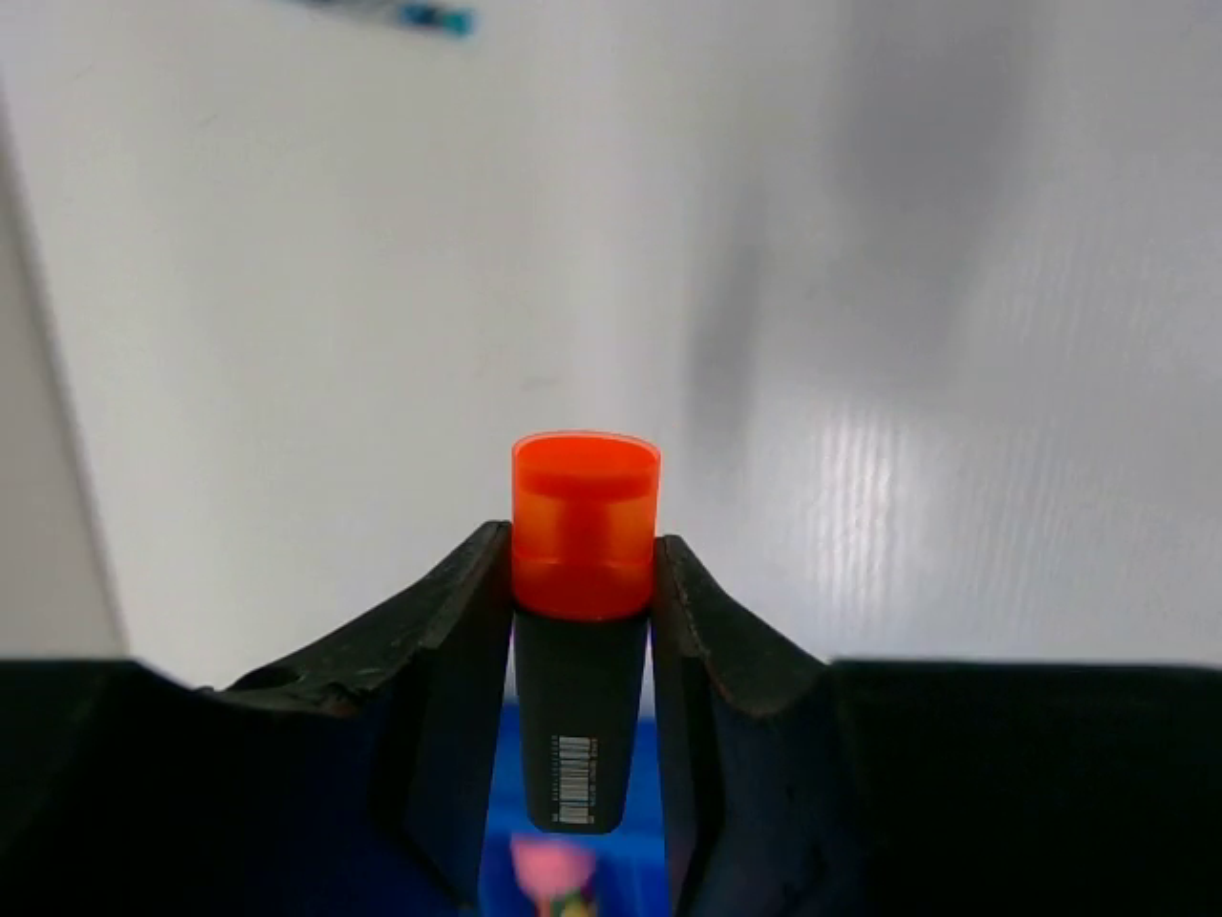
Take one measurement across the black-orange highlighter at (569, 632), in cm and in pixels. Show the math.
Physical span ≈ 2.5 cm
Edge pixels: (514, 632), (646, 632)
Span in the image = 646 − 514 = 132 px
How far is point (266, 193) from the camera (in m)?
0.366
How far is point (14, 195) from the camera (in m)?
0.414
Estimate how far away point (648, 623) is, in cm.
14.4
